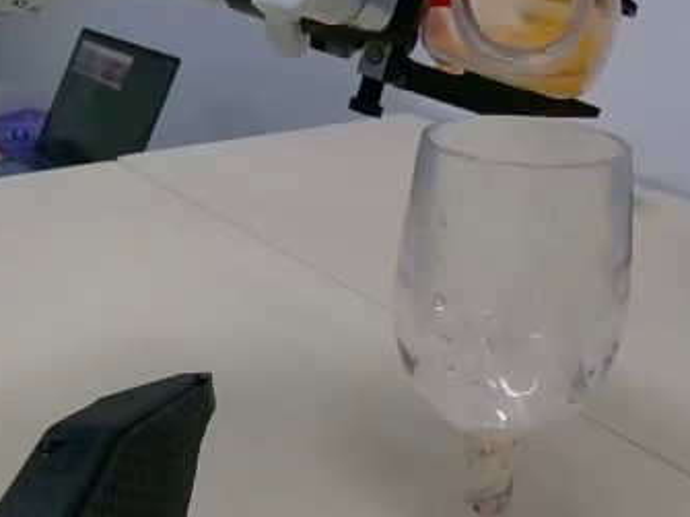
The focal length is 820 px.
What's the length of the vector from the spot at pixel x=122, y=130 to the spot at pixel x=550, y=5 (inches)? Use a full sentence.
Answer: distance from the spot at pixel x=122, y=130 to the spot at pixel x=550, y=5 is roughly 30.7 in
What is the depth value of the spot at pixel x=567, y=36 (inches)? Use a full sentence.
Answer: The distance from the camera to the spot at pixel x=567, y=36 is 10.0 in.
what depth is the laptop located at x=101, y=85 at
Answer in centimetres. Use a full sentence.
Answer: The estimated depth of the laptop located at x=101, y=85 from the camera is 99.1 cm.
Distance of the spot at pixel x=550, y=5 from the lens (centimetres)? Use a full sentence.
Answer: The range from the camera to the spot at pixel x=550, y=5 is 25.2 cm.
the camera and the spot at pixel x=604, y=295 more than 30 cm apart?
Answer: no
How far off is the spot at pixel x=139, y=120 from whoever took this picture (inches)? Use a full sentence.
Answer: The camera sees the spot at pixel x=139, y=120 at a depth of 37.3 in.
